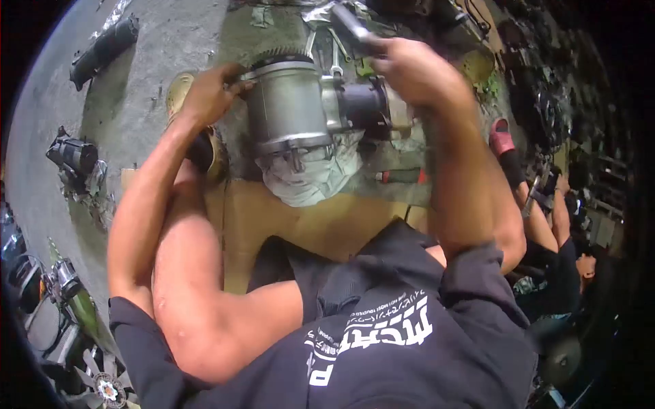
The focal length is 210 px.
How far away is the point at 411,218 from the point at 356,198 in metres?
0.17

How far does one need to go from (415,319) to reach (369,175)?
36.7cm

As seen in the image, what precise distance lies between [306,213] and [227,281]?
1.008 ft

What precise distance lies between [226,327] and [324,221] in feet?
1.23

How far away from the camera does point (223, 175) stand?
1.528ft

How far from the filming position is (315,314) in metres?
0.34

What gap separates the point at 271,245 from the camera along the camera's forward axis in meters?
0.46

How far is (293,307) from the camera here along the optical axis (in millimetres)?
316

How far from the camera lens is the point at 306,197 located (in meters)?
0.50

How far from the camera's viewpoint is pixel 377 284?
32.3 cm

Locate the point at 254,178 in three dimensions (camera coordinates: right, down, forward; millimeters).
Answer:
(-156, -76, 483)

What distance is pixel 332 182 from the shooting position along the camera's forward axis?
0.45 m

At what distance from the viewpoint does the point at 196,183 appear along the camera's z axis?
1.053ft

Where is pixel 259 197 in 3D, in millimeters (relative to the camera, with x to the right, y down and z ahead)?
(-147, -31, 498)

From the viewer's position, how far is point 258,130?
1.085 feet

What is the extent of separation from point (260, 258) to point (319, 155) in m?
0.25

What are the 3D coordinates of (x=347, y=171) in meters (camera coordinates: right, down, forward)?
(0.063, -0.087, 0.464)

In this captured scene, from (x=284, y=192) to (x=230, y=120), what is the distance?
0.23 m
